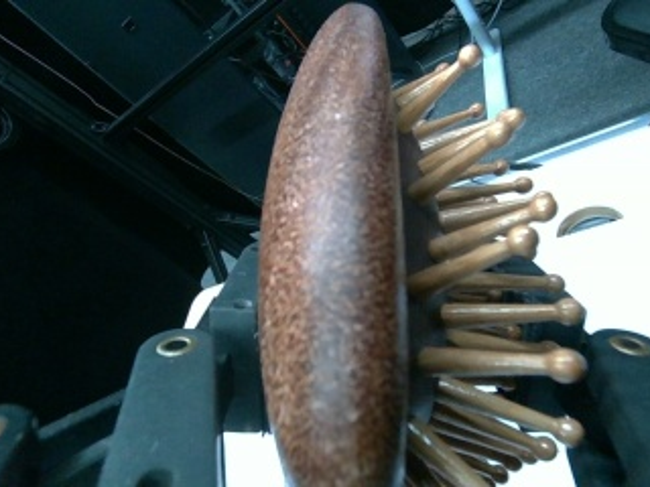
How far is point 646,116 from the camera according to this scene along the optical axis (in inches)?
41.05

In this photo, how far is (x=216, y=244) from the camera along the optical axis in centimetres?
165.7

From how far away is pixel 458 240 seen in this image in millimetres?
74

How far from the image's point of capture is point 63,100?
1263 millimetres

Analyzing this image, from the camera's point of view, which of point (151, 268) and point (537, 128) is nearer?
point (537, 128)

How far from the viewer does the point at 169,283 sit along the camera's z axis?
1622mm

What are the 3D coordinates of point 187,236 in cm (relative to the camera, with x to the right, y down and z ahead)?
(-53.1, -2.8, 173.7)

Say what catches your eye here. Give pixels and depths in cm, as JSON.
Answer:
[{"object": "brown wooden bristle hairbrush", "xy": [338, 264], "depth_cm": 5.5}]

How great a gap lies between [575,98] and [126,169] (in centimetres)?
133.7

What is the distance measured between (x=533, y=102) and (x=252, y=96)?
0.892 metres

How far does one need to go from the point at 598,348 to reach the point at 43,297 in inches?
57.13

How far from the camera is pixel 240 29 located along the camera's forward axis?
1.014 metres

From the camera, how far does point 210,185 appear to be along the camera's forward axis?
161.1 centimetres

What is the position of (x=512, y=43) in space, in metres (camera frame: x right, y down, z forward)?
(0.659, -0.702, 1.516)

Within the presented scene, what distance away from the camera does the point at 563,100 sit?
1234 mm

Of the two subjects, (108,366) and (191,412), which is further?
(108,366)

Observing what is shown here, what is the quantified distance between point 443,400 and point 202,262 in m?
1.759

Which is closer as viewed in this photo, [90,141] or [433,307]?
[433,307]
